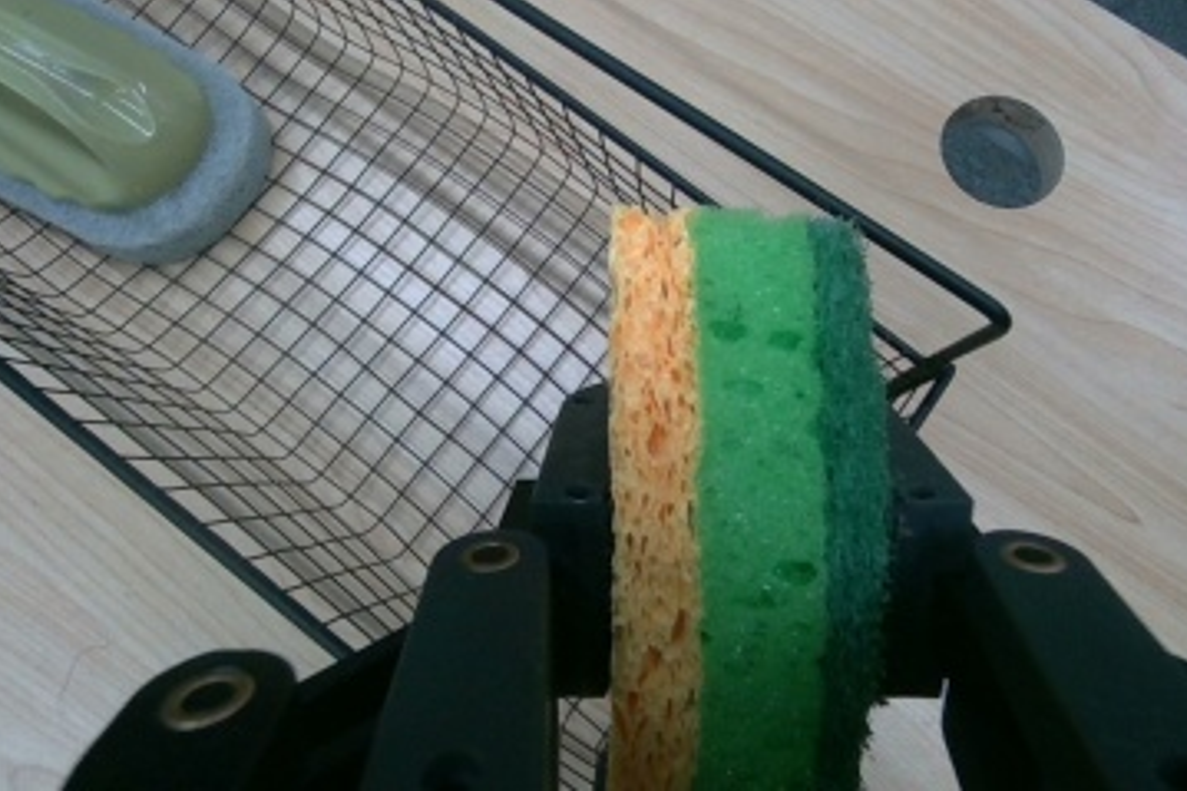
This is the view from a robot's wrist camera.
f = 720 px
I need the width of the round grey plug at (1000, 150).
Somewhere near 5.0 centimetres.
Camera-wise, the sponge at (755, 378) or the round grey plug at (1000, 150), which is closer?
the sponge
